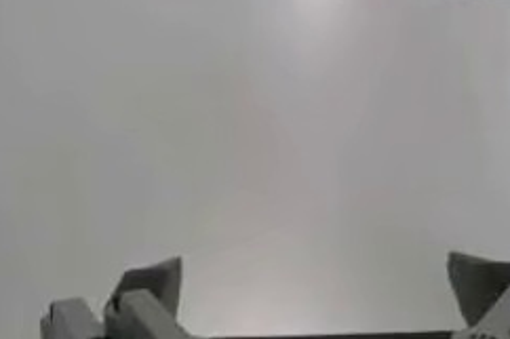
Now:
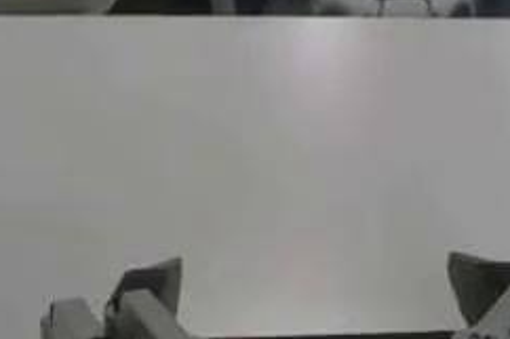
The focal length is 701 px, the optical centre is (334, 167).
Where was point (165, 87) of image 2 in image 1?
[130, 35]
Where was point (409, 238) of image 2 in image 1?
[366, 215]
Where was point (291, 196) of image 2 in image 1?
[248, 161]
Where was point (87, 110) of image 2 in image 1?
[45, 53]
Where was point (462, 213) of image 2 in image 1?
[424, 193]
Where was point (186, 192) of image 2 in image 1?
[138, 148]
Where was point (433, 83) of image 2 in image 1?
[410, 54]
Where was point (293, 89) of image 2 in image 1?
[265, 48]
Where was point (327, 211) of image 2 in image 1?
[284, 180]
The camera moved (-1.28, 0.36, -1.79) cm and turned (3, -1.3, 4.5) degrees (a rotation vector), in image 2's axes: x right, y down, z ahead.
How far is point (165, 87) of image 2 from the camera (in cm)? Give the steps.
Match in image 1: (130, 35)
Lens distortion: small
Without the rotation = (130, 35) rotated by (-3, 1.3, -4.5) degrees = (141, 89)
Parallax in x = 141 - 165 = -24 px
Pixels from centre = 141 - 334 = -193 px
Depth = (focal length × move right - pixels from centre × move ahead) / parallax = (701 × (-1.28) - (-193) × (-1.79)) / (-24) = (-897.28 - 345.47) / (-24) = -1242.75 / (-24) = 51.8 cm
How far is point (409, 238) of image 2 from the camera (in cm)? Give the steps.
Match in image 1: (366, 215)
Lens distortion: small
Without the rotation = (366, 215) rotated by (-3, 1.3, -4.5) degrees = (387, 249)
Parallax in x = 387 - 409 = -22 px
Pixels from centre = 387 - 334 = 53 px
Depth = (focal length × move right - pixels from centre × move ahead) / parallax = (701 × (-1.28) - 53 × (-1.79)) / (-22) = (-897.28 - (-94.87)) / (-22) = -802.41 / (-22) = 36.5 cm
